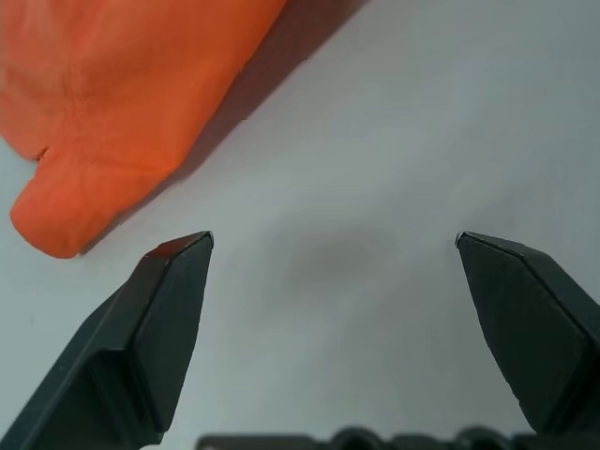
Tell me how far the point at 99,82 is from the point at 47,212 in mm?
56

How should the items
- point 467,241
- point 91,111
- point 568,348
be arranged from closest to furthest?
1. point 568,348
2. point 467,241
3. point 91,111

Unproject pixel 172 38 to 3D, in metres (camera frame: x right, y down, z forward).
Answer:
(-0.042, -0.062, 0.121)

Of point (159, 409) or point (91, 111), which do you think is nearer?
point (159, 409)

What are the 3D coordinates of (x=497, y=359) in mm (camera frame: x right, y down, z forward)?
(45, 31, 83)

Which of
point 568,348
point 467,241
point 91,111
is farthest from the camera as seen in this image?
point 91,111

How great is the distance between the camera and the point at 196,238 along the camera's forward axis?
92 mm

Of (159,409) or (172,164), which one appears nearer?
(159,409)

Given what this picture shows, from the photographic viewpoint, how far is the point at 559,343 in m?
0.064

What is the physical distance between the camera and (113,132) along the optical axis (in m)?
0.136

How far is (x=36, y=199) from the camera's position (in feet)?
0.469

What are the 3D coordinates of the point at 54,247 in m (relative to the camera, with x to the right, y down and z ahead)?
(-0.102, 0.009, 0.152)

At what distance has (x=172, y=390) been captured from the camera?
0.237ft

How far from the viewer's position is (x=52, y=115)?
0.153 m

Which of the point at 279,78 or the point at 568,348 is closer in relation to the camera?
the point at 568,348

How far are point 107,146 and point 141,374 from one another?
10.4 cm

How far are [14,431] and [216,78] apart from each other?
115mm

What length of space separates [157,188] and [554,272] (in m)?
0.147

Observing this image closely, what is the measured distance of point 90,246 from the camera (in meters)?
0.170

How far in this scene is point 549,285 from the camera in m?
0.069

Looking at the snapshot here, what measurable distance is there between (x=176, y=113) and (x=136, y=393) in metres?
0.102

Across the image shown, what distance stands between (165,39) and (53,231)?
0.088 m

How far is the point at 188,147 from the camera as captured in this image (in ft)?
0.466
